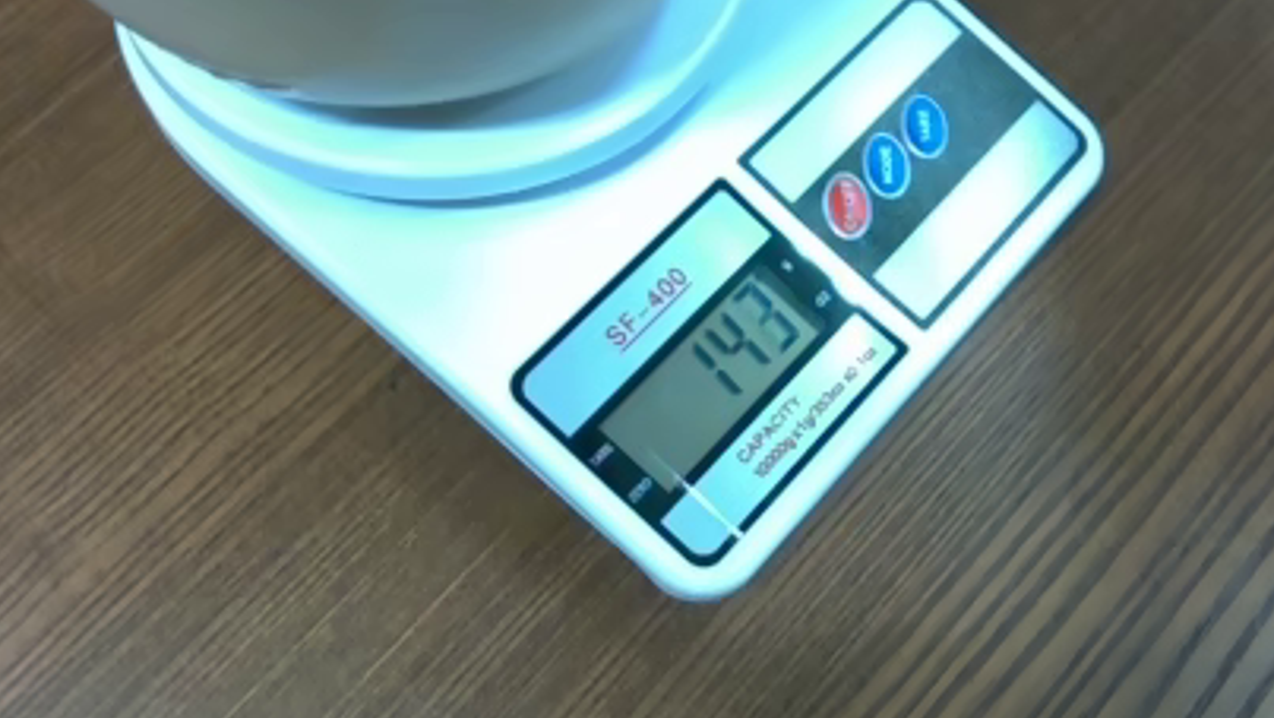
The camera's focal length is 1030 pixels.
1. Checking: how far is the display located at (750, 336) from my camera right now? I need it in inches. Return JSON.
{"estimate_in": 8.5}
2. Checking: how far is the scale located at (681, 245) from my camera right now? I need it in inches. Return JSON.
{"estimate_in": 8.6}
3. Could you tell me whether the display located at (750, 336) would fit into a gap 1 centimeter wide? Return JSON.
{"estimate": false}
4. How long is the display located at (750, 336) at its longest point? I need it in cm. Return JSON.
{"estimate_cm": 4.9}
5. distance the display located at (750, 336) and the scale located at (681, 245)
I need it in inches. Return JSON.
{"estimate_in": 1.0}
